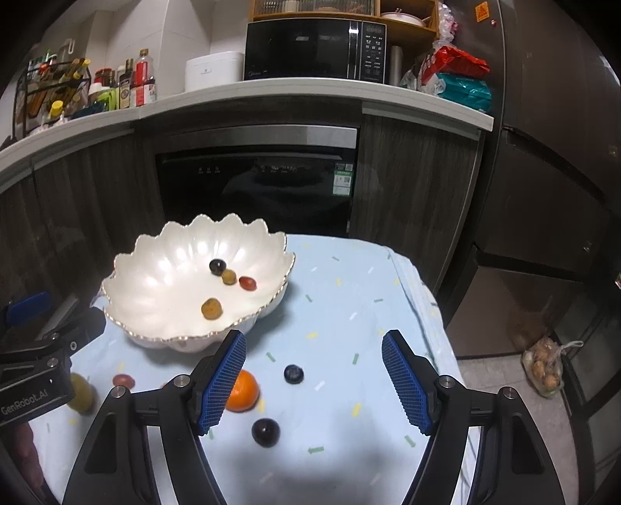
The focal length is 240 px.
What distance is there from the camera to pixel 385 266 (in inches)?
15.80

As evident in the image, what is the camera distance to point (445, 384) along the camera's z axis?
68 millimetres

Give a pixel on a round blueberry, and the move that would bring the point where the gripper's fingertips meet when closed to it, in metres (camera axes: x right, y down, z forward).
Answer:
(294, 374), offset (-0.021, 0.073, 0.100)

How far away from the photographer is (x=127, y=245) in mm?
553

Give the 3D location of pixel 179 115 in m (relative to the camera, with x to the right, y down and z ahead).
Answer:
(-0.363, -0.415, 0.471)

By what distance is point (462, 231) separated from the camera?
589mm

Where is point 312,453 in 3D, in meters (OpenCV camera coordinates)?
(-0.001, 0.167, 0.168)

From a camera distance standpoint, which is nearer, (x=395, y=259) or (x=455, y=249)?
(x=395, y=259)

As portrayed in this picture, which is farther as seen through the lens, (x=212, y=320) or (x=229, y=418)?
(x=212, y=320)

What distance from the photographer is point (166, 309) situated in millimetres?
294

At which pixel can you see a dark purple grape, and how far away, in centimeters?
(265, 432), 16.8 centimeters

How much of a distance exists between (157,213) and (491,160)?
987 mm

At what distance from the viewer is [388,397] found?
214 mm

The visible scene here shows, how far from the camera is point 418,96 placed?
38.2 centimetres

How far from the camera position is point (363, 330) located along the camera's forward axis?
0.294 metres

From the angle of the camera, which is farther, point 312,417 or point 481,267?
point 481,267

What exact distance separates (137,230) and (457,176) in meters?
0.931

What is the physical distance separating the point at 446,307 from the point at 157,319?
745mm

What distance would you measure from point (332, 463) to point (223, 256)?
355mm
